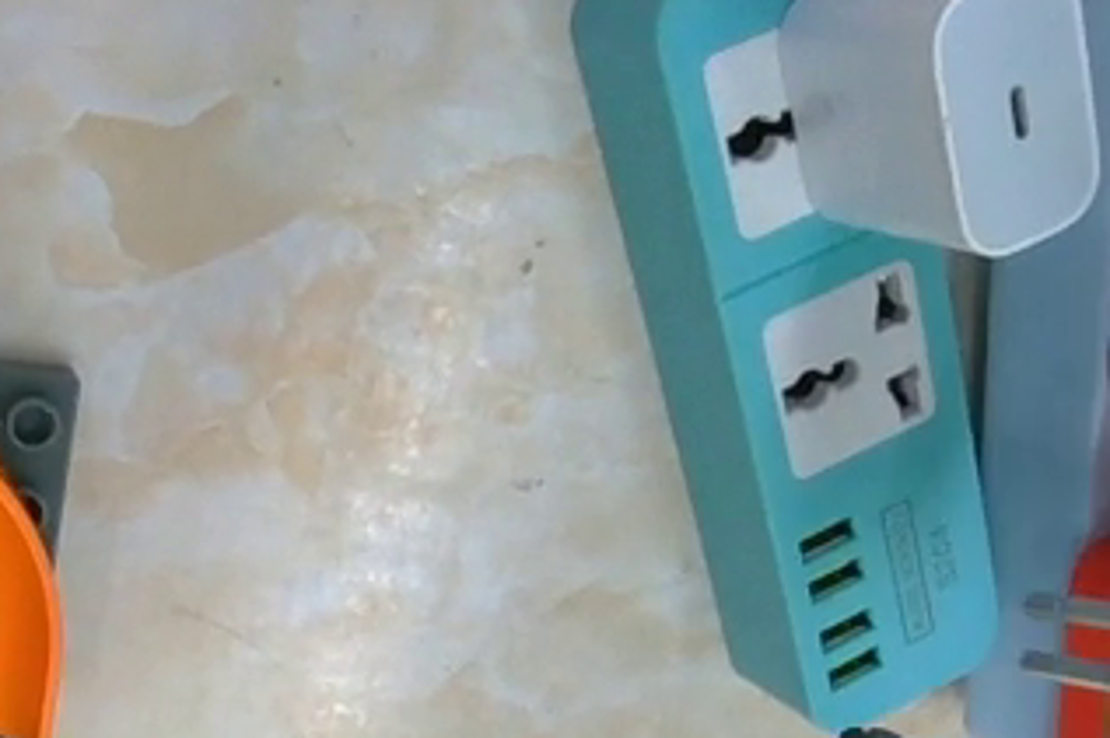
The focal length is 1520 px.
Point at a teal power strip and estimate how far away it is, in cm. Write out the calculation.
Pixel: (793, 302)
Edges: (656, 350), (949, 300)
Apparent size = √((949 − 656)² + (350 − 300)²) = 297 px
Real size ≈ 5.7 cm
Distance = focal length × real size / apparent size = 1520 × 5.7 / 297 = 29.2 cm
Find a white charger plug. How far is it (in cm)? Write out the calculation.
Pixel: (936, 50)
Edges: (798, 127), (1090, 96)
Apparent size = √((1090 − 798)² + (127 − 96)²) = 294 px
Real size ≈ 4.6 cm
Distance = focal length × real size / apparent size = 1520 × 4.6 / 294 = 23.8 cm
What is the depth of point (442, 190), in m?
0.282
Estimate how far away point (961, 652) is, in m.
0.322
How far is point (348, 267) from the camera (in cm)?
28.1
